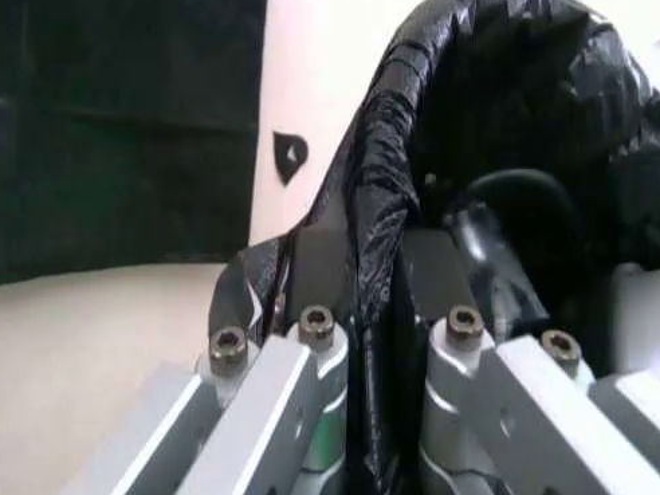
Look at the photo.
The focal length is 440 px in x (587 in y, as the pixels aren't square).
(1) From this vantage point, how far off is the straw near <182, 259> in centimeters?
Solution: I can't tell, because I don't see any straw.
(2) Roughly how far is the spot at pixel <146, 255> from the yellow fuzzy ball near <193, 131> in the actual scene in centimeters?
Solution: I can't answer that: there isn't a yellow fuzzy ball in the photo.
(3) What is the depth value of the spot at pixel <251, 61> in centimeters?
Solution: about 41.5 cm
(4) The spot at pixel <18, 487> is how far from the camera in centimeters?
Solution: about 44.8 cm
